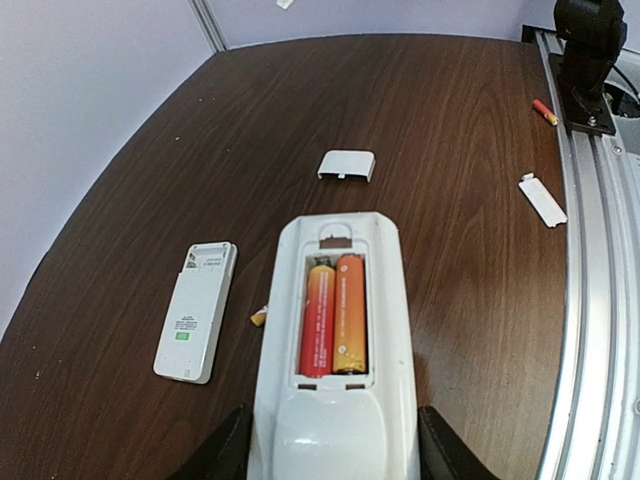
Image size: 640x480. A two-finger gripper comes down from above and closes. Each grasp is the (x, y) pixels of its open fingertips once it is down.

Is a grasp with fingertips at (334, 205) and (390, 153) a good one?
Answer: No

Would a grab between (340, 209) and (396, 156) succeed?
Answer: No

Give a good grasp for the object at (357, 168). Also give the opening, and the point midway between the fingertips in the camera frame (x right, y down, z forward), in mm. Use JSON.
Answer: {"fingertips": [[316, 164], [384, 168]], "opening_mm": 76, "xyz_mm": [21, -89, 349]}

